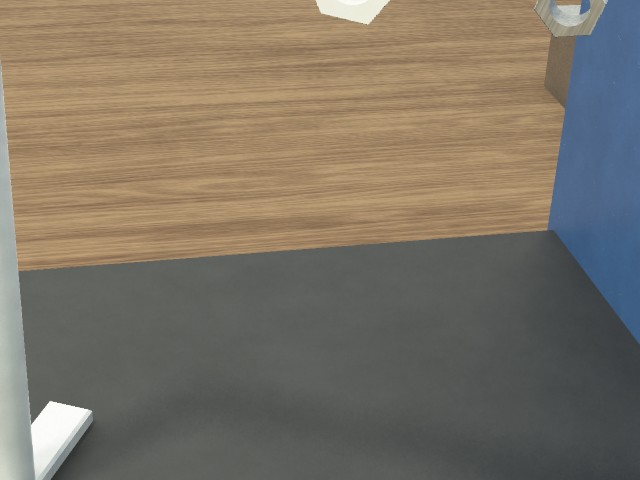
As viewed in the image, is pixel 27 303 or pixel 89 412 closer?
pixel 89 412

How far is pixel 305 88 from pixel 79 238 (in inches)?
37.36

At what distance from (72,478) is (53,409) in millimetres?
57

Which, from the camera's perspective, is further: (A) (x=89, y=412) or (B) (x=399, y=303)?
(B) (x=399, y=303)

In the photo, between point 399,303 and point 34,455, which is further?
point 399,303

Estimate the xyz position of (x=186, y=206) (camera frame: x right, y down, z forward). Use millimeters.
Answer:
(-294, -74, 2902)

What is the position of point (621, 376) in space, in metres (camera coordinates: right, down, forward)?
(0.211, 0.096, 0.925)

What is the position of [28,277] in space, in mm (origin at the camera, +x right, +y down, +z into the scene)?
(-221, 28, 1003)

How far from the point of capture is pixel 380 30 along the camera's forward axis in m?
3.88

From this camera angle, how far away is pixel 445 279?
1027 mm

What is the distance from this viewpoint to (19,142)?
10.296ft

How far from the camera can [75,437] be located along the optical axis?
2.719 feet

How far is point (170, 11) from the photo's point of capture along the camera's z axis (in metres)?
3.94

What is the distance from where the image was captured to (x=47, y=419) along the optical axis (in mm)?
836

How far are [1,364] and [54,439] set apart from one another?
4.30 inches

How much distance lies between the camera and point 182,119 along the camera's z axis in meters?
3.29

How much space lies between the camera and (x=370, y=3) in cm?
57.6

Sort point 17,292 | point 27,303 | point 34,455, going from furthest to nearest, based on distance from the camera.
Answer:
point 27,303 > point 34,455 > point 17,292

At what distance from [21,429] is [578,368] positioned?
0.40 meters

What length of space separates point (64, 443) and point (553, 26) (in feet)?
1.41

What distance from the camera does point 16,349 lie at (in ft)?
2.39

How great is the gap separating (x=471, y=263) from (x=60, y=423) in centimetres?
37.0

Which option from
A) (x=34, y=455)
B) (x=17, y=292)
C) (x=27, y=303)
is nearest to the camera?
(x=17, y=292)
